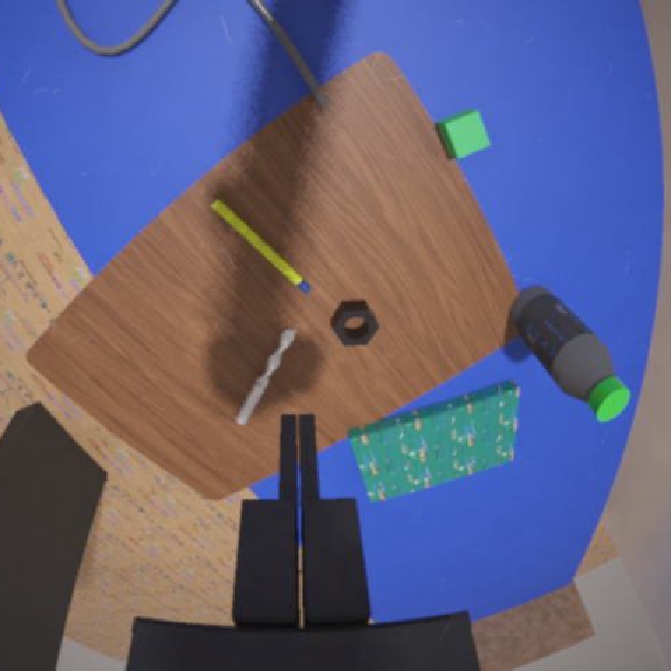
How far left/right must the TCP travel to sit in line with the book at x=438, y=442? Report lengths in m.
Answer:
From here, 0.147 metres right.
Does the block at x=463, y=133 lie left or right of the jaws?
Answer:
Going by the photo, right.
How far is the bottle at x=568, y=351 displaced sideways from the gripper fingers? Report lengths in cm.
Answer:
Roughly 19.6 centimetres right.
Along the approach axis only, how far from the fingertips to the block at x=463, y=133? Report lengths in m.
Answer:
About 0.143 metres along the axis.
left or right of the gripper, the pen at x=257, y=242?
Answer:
Easy: left.
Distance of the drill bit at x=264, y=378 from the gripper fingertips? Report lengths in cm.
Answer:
18.2 centimetres, roughly.
